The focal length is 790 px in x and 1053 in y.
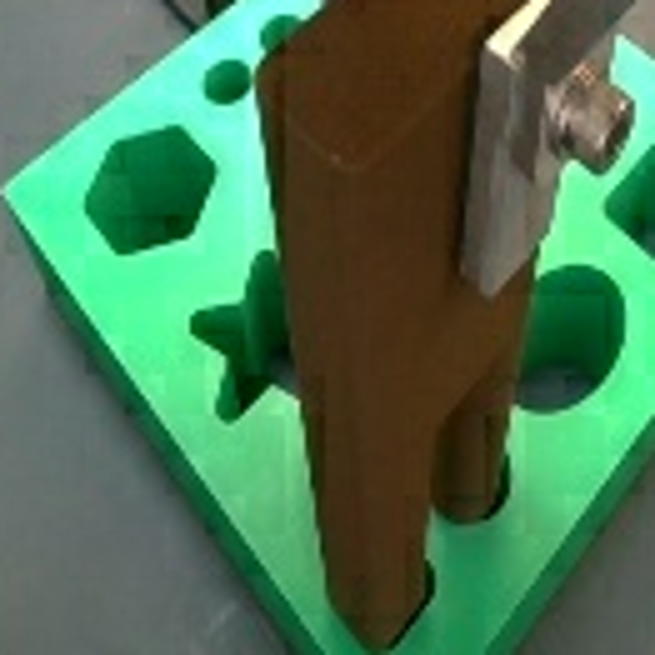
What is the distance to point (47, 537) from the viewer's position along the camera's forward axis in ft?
1.016

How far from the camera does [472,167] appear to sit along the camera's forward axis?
0.423 feet

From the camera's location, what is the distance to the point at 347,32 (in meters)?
0.124

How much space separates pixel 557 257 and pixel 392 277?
17.3 centimetres

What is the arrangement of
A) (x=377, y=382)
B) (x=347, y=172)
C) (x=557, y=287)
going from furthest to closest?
(x=557, y=287) → (x=377, y=382) → (x=347, y=172)

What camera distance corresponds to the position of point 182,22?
17.22 inches

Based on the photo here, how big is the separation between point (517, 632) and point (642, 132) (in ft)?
0.525

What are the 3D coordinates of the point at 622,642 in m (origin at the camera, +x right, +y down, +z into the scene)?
(0.106, 0.085, 0.272)

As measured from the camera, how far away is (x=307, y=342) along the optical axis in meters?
0.147

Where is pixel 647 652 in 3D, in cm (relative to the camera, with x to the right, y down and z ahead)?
(11.4, 8.7, 27.0)

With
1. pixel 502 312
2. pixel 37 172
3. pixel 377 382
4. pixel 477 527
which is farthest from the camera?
pixel 37 172

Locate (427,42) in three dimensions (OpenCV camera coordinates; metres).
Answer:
(0.016, -0.033, 0.122)

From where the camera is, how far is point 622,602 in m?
0.278

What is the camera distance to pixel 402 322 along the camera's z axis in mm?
141

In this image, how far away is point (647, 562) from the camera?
0.931ft

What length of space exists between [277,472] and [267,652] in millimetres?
58

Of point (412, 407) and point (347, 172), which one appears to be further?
point (412, 407)

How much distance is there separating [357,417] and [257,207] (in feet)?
0.555

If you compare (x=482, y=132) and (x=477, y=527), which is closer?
(x=482, y=132)

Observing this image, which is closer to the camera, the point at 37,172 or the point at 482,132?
the point at 482,132

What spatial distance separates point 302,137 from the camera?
0.116m

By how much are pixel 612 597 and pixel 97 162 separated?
0.781 ft

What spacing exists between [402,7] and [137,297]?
0.189 metres
